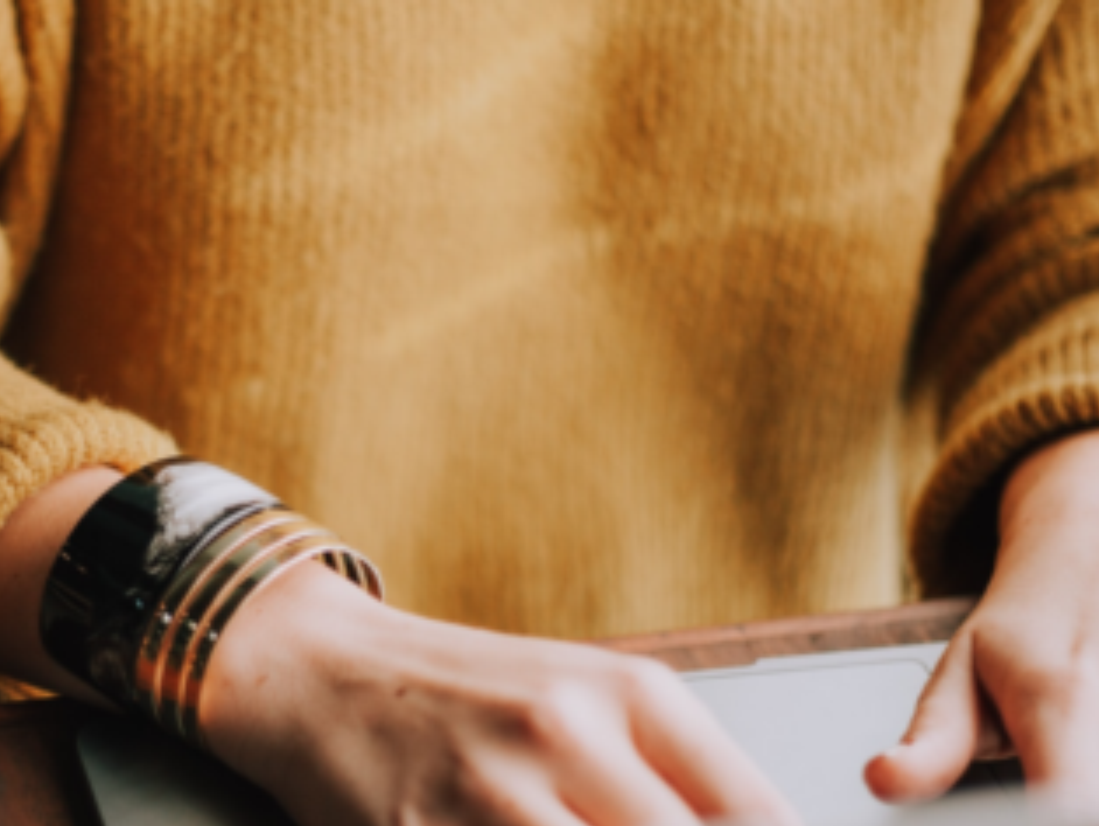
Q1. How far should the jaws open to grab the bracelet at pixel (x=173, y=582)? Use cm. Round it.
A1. 7 centimetres

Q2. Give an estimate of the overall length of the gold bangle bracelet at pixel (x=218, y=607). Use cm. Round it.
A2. 6 centimetres

